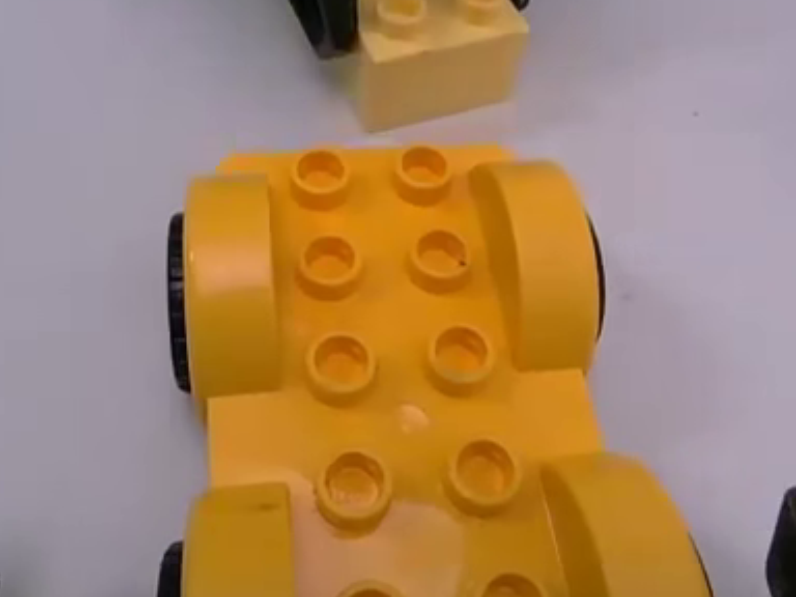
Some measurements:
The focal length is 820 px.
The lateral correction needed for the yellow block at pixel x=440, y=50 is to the right.
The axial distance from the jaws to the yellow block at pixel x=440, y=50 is 7.9 centimetres.
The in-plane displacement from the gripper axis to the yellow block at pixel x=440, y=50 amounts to 1.2 centimetres right and 3.9 centimetres up.
